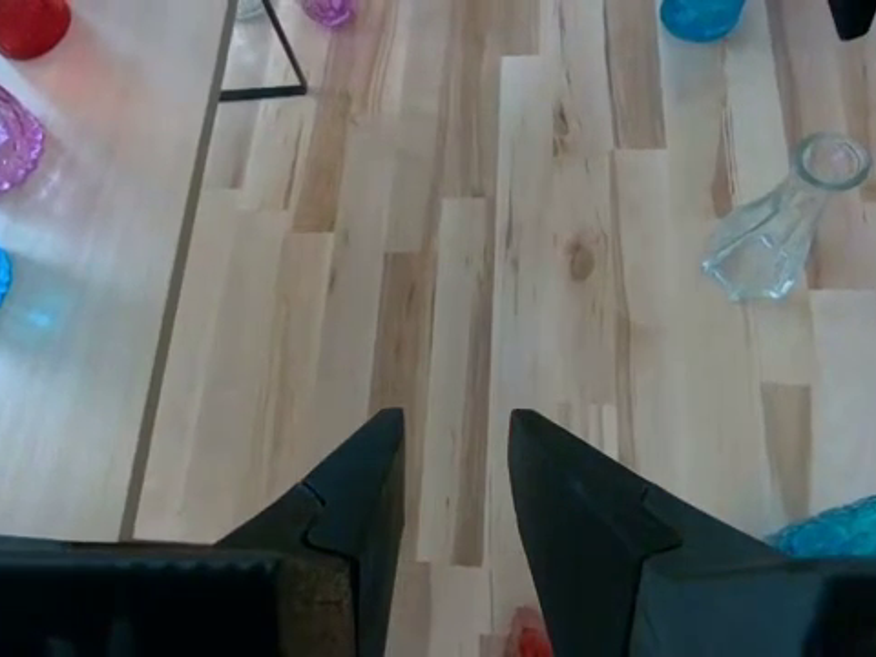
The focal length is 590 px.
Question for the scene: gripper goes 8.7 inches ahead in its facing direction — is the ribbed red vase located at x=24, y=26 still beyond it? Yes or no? Yes.
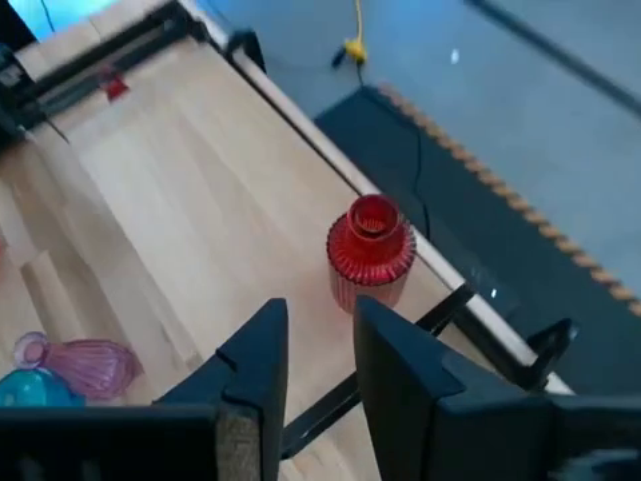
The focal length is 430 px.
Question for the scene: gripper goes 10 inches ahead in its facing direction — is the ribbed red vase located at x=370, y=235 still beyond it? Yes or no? No.
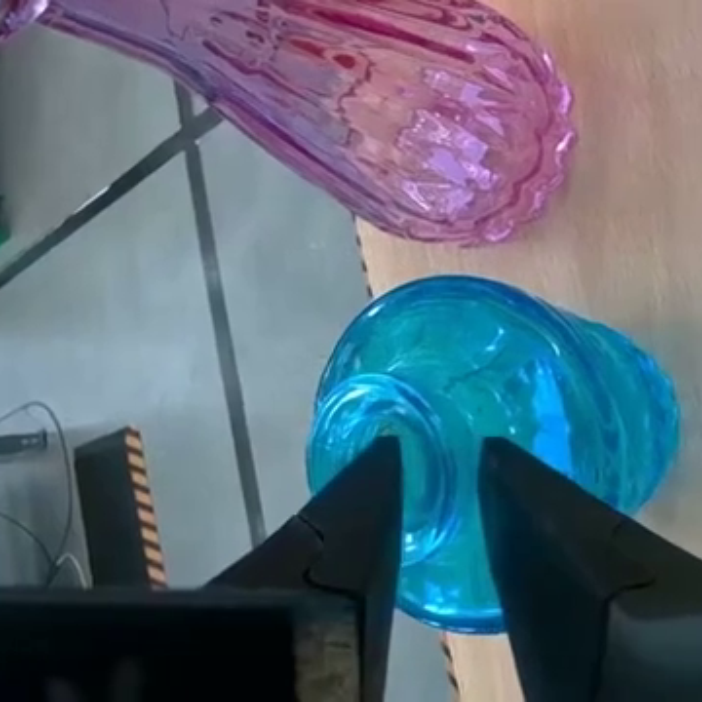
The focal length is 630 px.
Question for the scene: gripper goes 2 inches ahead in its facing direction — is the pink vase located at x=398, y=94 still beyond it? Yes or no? Yes.
